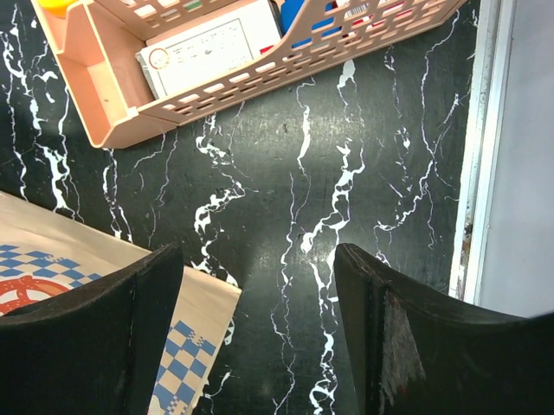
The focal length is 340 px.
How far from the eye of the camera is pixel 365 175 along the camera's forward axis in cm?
32.0

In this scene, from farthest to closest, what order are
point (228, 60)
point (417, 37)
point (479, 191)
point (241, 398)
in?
1. point (241, 398)
2. point (479, 191)
3. point (417, 37)
4. point (228, 60)

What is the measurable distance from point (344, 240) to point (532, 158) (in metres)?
0.177

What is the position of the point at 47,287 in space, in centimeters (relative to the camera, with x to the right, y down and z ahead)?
(-15.5, 5.2, 22.6)

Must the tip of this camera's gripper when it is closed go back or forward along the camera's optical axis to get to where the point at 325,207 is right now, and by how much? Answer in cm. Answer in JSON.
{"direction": "forward", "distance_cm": 17.8}

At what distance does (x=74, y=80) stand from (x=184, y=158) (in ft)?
0.372

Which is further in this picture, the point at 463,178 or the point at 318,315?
the point at 318,315

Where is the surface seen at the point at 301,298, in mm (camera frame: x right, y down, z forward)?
(24, 89, 344)

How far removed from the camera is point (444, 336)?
0.060m

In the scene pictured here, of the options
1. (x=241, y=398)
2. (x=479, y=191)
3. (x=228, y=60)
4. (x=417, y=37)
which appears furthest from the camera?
(x=241, y=398)

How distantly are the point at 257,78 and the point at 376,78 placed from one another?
0.365 feet

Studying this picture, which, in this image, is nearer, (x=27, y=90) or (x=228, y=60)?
(x=228, y=60)

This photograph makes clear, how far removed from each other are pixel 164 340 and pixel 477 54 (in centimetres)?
33.4

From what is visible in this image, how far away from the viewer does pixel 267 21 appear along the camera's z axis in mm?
269

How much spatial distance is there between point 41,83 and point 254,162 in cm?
22.1

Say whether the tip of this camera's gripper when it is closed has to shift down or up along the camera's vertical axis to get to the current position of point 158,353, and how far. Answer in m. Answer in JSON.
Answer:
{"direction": "down", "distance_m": 0.033}

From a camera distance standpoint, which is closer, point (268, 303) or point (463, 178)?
point (463, 178)

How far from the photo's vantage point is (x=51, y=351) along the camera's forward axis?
0.059m

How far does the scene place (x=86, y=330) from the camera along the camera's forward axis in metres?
0.070

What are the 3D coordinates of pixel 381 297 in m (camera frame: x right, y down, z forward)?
(0.028, 0.024, 0.093)

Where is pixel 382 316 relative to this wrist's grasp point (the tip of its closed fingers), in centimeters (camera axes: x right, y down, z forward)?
(3.7, 1.2, -5.7)

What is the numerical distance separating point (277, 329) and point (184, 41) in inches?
11.12

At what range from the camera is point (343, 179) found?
0.322 m

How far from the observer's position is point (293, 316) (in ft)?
1.143

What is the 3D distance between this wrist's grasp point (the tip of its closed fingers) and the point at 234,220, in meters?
0.190

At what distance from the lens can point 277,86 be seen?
30.8 centimetres

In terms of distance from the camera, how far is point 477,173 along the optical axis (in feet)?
1.040
